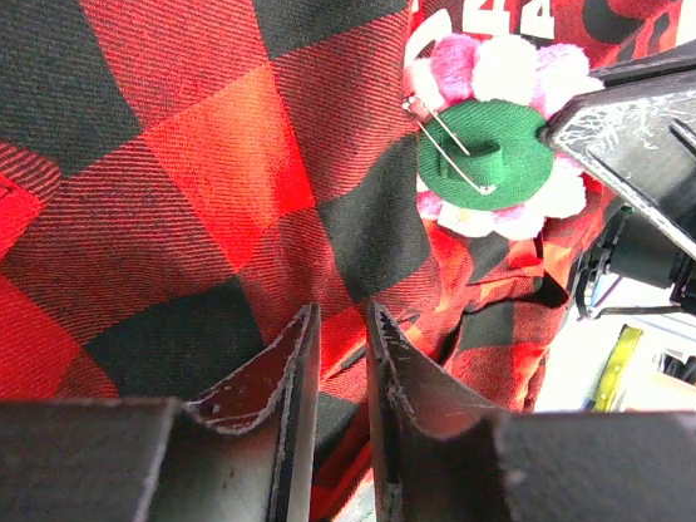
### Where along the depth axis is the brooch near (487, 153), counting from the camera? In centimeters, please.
About 14 cm.

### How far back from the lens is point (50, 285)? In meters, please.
About 0.09 m.

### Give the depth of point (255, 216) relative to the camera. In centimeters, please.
About 12 cm.

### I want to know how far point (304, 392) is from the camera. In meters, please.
About 0.08 m.

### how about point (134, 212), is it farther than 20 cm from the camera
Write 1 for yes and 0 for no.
0

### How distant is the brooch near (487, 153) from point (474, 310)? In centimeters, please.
About 14 cm.

